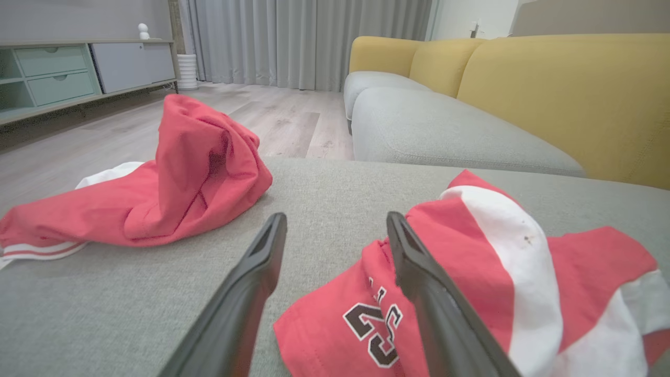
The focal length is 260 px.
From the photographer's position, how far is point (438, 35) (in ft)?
8.838

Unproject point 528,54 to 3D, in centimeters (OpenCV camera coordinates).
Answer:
(75.0, -56.8, 96.2)

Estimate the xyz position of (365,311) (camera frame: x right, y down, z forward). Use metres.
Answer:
(0.018, 0.066, 0.152)

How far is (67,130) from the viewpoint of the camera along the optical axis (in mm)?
1503

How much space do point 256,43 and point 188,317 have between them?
3.830 metres

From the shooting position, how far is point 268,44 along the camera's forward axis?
3245 mm

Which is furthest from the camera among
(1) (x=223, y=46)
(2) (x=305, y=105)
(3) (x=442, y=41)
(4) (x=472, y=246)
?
(1) (x=223, y=46)

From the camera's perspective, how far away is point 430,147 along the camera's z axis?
632 millimetres

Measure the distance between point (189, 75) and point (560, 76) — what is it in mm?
3177

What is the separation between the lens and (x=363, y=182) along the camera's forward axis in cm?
35.5

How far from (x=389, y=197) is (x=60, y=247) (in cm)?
32.8

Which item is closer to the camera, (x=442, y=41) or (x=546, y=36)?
(x=546, y=36)

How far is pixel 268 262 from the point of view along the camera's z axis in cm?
8.2

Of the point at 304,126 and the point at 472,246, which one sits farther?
the point at 304,126

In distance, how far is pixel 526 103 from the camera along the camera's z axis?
944 mm

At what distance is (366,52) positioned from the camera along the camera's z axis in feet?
8.252

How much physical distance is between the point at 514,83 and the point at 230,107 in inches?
83.05

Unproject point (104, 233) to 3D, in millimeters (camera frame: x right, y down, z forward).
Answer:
(-193, 27, 207)

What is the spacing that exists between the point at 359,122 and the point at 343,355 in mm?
1116

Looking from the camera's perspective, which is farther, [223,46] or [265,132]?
[223,46]

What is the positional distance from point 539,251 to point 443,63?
1.986 metres

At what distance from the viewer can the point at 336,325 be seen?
150 mm

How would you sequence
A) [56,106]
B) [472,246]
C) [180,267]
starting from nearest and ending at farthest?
[472,246]
[180,267]
[56,106]
